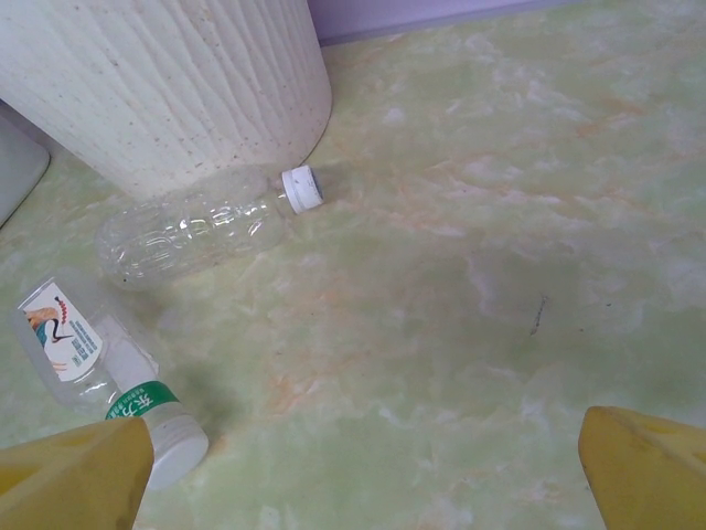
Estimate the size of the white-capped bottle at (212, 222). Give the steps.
True size ≈ 16.4 cm
Edge pixels: (98, 259), (318, 188)
Size in the image = √((318 - 98)² + (259 - 188)²) = 231 px
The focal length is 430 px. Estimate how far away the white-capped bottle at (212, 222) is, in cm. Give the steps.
Depth = focal length · true size / size in the image = 430 · 16.4 / 231 = 30.5 cm
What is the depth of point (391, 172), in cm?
33.9
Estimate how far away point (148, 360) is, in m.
0.272
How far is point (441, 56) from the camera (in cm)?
39.0
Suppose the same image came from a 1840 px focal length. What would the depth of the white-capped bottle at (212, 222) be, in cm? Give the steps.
Depth = focal length · true size / size in the image = 1840 · 16.4 / 231 = 130.6 cm
